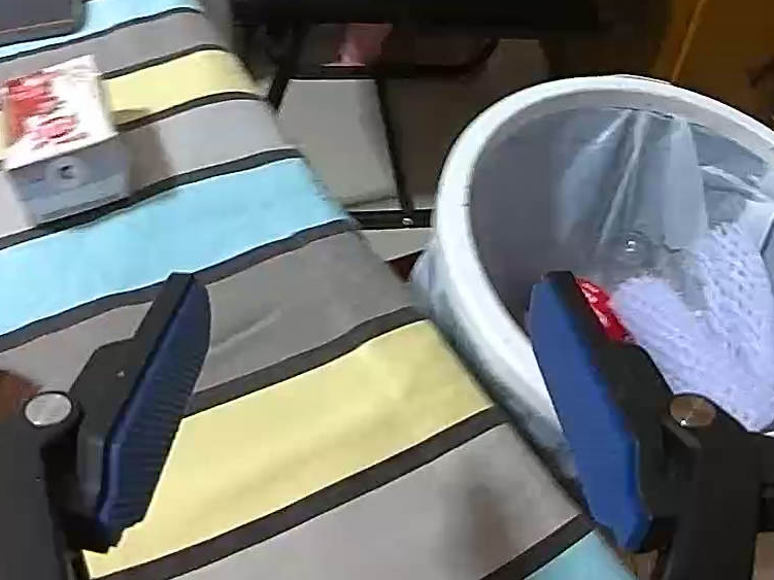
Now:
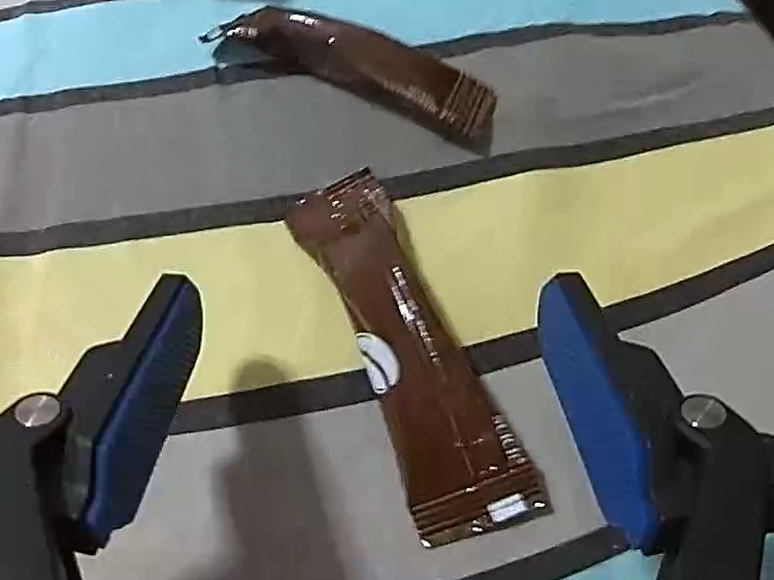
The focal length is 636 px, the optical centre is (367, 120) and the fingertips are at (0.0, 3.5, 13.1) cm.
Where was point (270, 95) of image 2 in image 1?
out of view
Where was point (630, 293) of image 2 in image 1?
[131, 561]
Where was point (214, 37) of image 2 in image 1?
out of view
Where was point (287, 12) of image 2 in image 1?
out of view
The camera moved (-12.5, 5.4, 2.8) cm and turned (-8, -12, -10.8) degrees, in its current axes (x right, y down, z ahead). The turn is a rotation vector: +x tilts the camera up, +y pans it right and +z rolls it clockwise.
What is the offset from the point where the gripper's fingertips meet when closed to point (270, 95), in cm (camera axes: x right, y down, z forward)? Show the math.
In image 1: out of view, so can't triangulate
Estimated depth: about 18.8 cm
Right of the camera = (x - centre x) * depth / focal length = (270 - 367) * 18.8 / 636 = -2.9 cm
Down from the camera = (y - centre y) * depth / focal length = (95 - 120) * 18.8 / 636 = -0.7 cm
From the fingertips = (right, down, depth) - fingertips = (-2.9, -0.7, 18.8) - (0.0, 3.5, 13.1) = (-2.9, -4.2, 5.7) cm
Between the fingers? no
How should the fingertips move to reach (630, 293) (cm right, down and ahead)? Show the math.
In image 1: (131, 561)
Lens distortion: too large to triangulate
Estimated depth: about 14.9 cm
Right of the camera: about 6.7 cm
Down from the camera: about 4.4 cm
From the fingertips = (right, down, depth) - fingertips = (6.7, 4.4, 14.9) - (0.0, 3.5, 13.1) = (6.7, 0.9, 1.8) cm
Between the fingers? no
